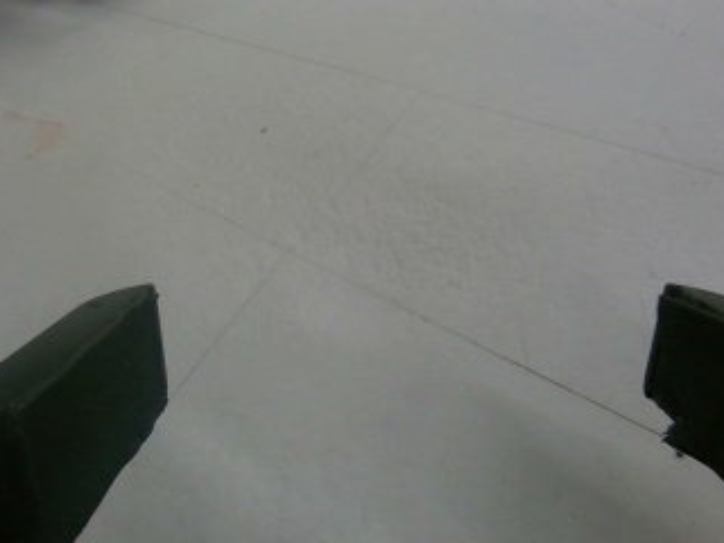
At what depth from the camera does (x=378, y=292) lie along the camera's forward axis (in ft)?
0.528

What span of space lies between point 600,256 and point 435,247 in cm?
5.2

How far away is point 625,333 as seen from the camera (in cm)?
14.1

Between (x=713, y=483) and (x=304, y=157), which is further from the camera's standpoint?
(x=304, y=157)

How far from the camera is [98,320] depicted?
74 mm

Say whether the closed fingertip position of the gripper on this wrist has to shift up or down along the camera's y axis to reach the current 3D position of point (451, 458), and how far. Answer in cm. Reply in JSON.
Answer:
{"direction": "down", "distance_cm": 4.3}

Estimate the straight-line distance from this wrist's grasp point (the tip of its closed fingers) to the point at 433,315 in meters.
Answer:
0.044

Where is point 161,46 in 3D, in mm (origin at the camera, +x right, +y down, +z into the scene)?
(-109, -122, 264)

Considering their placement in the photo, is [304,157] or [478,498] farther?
[304,157]

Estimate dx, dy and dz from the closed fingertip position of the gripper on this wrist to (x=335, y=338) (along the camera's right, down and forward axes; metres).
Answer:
(-0.016, 0.015, 0.042)

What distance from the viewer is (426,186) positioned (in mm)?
181

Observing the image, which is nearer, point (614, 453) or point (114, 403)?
point (114, 403)

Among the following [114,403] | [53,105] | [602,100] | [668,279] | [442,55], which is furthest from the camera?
[53,105]

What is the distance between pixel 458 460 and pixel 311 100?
0.162m

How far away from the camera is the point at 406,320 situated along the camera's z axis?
154mm

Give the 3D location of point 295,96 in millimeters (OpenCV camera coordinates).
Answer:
(-30, -79, 222)

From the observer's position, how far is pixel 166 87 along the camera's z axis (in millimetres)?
243

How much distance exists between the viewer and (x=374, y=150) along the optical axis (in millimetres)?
196

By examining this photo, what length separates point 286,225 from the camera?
0.599 ft

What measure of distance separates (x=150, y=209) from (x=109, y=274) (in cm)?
3.2

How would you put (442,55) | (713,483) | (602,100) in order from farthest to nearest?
(442,55), (602,100), (713,483)

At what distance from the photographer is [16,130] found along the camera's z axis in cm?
24.3

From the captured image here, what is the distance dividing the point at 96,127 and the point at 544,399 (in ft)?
0.748

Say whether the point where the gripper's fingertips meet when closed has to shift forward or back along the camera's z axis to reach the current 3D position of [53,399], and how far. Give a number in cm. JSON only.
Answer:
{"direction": "back", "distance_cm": 5.3}

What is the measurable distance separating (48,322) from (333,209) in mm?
111

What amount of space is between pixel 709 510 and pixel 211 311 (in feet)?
0.490

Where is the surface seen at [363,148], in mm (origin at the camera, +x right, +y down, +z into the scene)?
(0, -50, 197)
